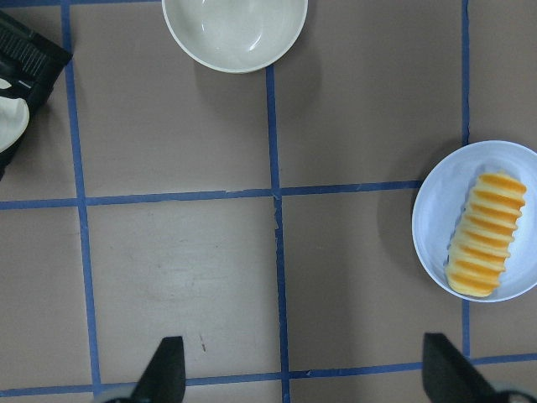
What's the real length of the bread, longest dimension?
15.7 centimetres

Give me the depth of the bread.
46.8 centimetres

